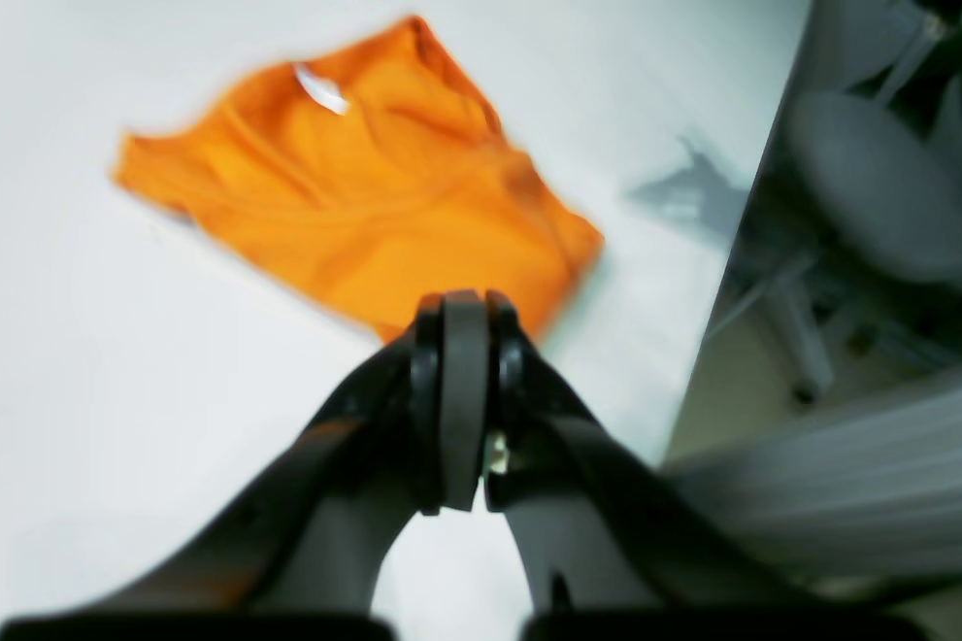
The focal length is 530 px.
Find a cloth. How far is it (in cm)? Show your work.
Position in the image: (361, 181)
Opposite edges: (239, 82), (577, 285)
Size in pixels = sqrt((577 - 239)^2 + (285 - 82)^2) = 394 px
Real size: about 25.3 cm
Distance from the camera = focal length * real size / size in pixels = 530 * 25.3 / 394 = 34.0 cm
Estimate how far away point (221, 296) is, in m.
0.29
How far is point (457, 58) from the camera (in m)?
0.42
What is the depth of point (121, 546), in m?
0.23
